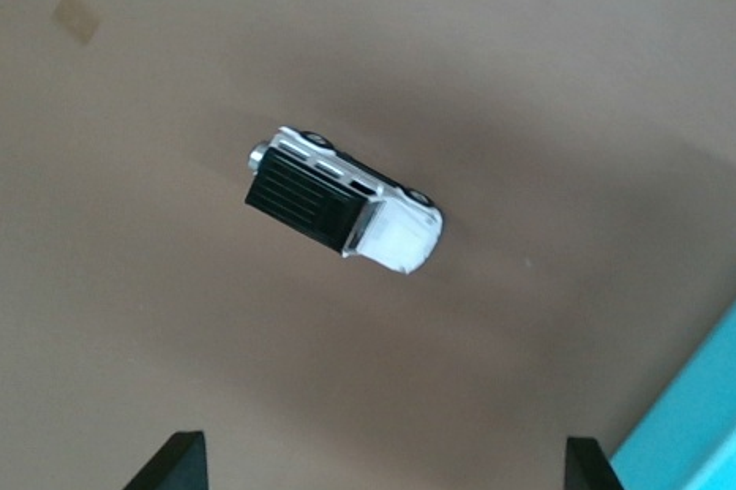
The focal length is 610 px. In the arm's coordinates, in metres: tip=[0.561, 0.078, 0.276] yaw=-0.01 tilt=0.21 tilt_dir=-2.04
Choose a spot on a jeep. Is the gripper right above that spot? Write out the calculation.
Jeep: at (341, 203)
Spot straight below the gripper: (449, 196)
Gap right in the image ≈ -0.061 m
Gap up in the image ≈ 0.011 m
Image right, in the arm's axes = (cos(yaw), sin(yaw)) = (cos(-0.01), sin(-0.01)) = (1.000, -0.010)
Image up, in the arm's axes = (-sin(yaw), cos(yaw)) = (0.010, 1.000)
Move = gap right · image right + gap up · image up = -0.061 · (1.000, -0.010) + 0.011 · (0.010, 1.000) = (-0.061, 0.012) m
Goal = tip + move = (0.561, 0.078) + (-0.061, 0.012) = (0.500, 0.090) m
Length of the move = √((-0.061)² + 0.012²) = 0.062 m
Lined up (within 0.02 m)? 0.062 ≥ 0.02, so no
